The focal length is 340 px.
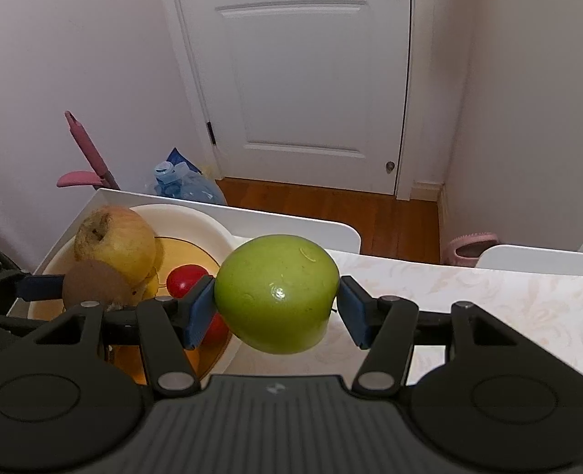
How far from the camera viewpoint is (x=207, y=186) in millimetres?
932

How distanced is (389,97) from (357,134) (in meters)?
0.20

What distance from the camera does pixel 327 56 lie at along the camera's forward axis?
97.3 centimetres

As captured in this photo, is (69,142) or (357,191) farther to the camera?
(357,191)

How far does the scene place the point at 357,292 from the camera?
11.9 centimetres

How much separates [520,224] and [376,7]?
72.5 centimetres

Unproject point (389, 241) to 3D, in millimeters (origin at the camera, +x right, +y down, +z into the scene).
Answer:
(364, 21, 1243)

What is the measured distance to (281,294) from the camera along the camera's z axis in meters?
0.12

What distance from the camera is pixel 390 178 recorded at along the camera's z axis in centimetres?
129.6

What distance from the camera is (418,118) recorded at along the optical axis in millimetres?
1059

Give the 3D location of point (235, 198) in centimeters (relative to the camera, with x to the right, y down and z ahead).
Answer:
(-24.3, -16.4, 145.1)

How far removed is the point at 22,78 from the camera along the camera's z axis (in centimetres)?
52.1

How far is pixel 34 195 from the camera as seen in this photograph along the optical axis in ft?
2.11

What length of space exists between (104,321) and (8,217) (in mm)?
767

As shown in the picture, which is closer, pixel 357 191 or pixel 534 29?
pixel 534 29

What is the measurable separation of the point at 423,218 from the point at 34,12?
4.735ft

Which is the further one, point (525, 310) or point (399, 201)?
point (399, 201)

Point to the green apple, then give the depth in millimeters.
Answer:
(277, 293), 118 millimeters
